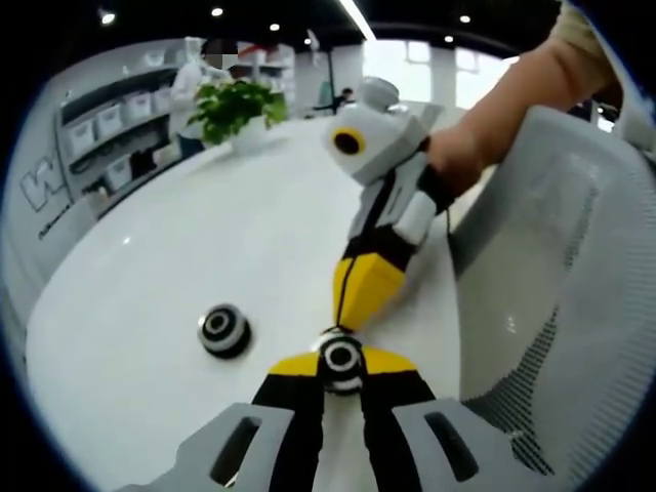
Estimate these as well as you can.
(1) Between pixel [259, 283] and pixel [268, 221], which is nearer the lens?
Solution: pixel [259, 283]
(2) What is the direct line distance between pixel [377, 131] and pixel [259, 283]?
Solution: 6.6 inches
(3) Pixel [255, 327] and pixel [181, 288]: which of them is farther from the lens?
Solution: pixel [181, 288]
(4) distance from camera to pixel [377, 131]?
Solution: 5.6 inches
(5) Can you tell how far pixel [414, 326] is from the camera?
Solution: 6.0 inches
